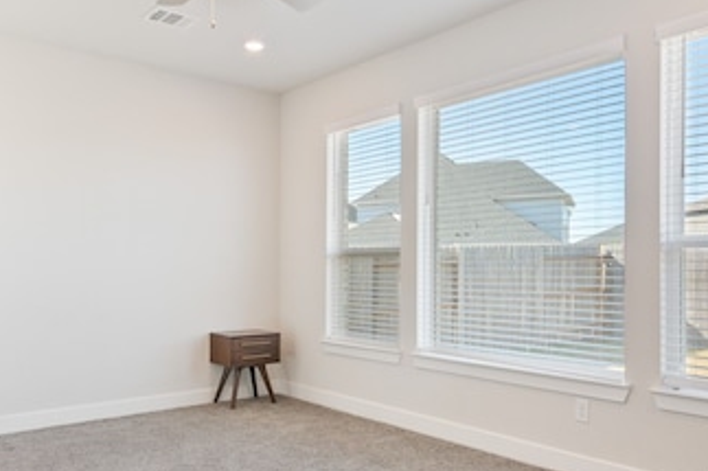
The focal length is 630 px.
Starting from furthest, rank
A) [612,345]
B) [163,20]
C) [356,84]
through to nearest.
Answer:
[356,84]
[163,20]
[612,345]

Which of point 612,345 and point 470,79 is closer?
point 612,345

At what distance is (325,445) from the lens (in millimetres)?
4094

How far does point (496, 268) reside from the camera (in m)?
4.16

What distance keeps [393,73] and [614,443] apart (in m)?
2.94

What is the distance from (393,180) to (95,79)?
2.41 m

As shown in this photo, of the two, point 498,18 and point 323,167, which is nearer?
point 498,18

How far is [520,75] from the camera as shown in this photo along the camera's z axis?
3937 mm

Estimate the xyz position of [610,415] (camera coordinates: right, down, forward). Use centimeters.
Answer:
(136, 96, 339)

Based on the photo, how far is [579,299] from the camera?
3.67 m

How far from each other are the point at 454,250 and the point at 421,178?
59cm

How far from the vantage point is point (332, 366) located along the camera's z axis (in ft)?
17.3

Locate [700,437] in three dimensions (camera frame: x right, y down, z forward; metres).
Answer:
(1.64, 0.96, 3.04)

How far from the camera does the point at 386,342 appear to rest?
486 cm

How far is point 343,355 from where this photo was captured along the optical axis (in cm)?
517

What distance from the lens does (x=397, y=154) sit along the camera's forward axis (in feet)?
16.0

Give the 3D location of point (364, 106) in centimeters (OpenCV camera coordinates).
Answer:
(8, -102, 504)

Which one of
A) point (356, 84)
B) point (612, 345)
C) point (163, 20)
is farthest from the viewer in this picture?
point (356, 84)

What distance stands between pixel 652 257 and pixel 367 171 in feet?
7.98

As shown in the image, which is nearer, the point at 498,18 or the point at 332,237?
the point at 498,18

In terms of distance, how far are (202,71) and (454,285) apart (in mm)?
2712

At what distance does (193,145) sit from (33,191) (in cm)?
135

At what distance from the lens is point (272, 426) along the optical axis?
4.57 metres
